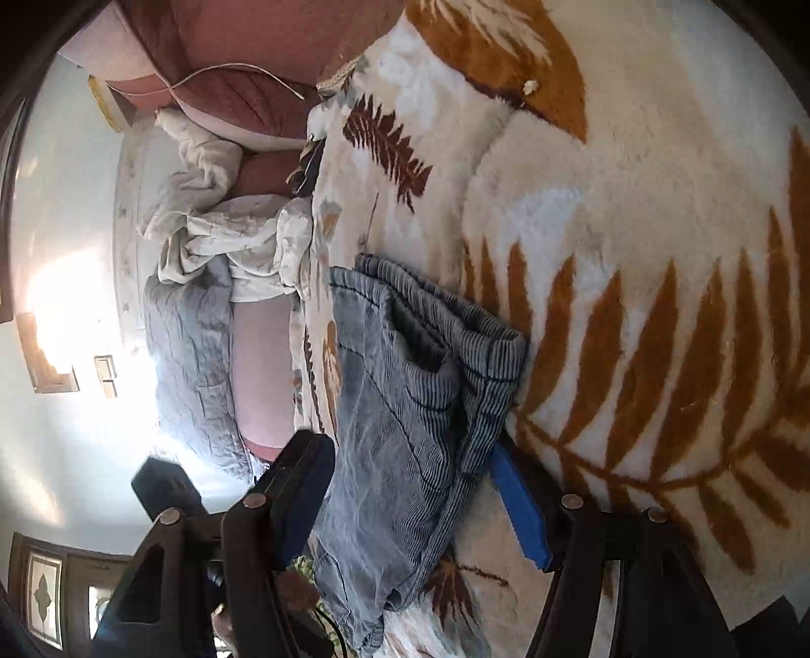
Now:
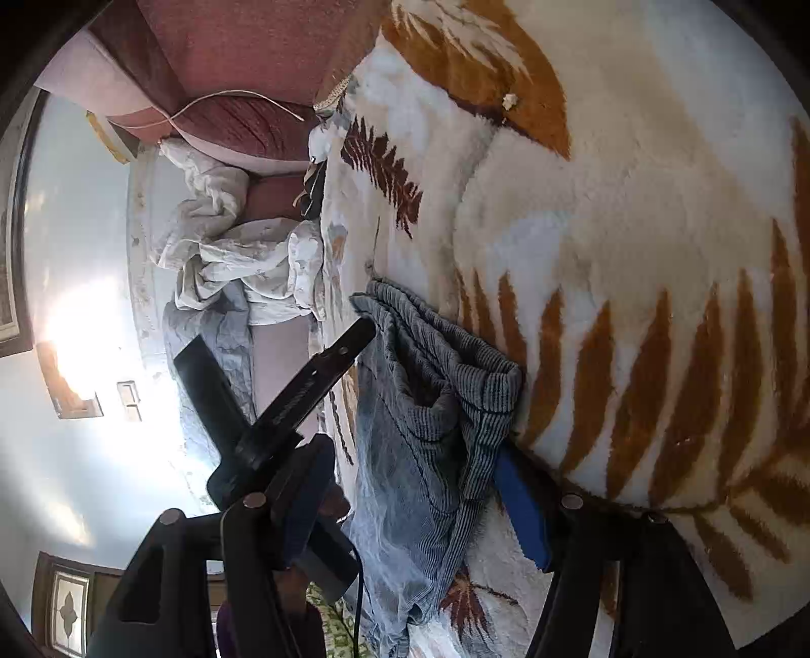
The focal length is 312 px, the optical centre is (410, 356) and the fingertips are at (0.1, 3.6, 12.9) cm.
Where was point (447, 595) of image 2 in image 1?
[429, 579]
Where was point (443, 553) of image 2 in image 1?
[429, 533]
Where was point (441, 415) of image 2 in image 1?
[449, 381]
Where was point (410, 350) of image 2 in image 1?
[407, 321]
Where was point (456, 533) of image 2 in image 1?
[447, 511]
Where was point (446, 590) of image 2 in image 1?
[430, 573]
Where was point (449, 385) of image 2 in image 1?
[451, 353]
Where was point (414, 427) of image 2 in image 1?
[421, 395]
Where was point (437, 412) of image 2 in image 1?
[446, 377]
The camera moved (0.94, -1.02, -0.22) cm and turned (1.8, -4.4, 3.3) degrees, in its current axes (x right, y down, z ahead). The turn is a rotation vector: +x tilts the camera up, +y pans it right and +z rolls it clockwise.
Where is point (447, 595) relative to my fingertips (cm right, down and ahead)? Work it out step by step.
Match in image 1: (429, 579)
Lens distortion: too large to triangulate
Estimated depth: about 17.2 cm
Right of the camera: about 2.6 cm
Down from the camera: about 16.9 cm
Offset = (right, down, depth) - fingertips = (2.6, 16.9, 17.2) - (0.1, 3.6, 12.9) = (2.5, 13.3, 4.3) cm
Would closing now pinch that exact spot? no
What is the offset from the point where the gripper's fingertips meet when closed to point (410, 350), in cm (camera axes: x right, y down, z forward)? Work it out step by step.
Match in image 1: (407, 321)
Lens distortion: small
With the camera's turn undone = (407, 321) rotated by (-1.8, 4.4, -3.3) degrees = (429, 330)
Parallax in y = 330 - 350 = -20 px
Pixels from centre = 330 - 356 = -26 px
Depth = (focal length * move down - pixels from centre * move ahead) / parallax = (312 * (-1.02) - (-26) * (-0.22)) / (-20) = (-318.24 - 5.72) / (-20) = -323.96 / (-20) = 16.2 cm
Right of the camera = (x - centre x) * depth / focal length = (410 - 410) * 16.2 / 312 = 0.0 cm
Down from the camera = (y - centre y) * depth / focal length = (350 - 356) * 16.2 / 312 = -0.3 cm
Offset = (right, down, depth) - fingertips = (0.0, -0.3, 16.2) - (0.1, 3.6, 12.9) = (-0.1, -3.9, 3.3) cm
Would closing now pinch that exact spot? no
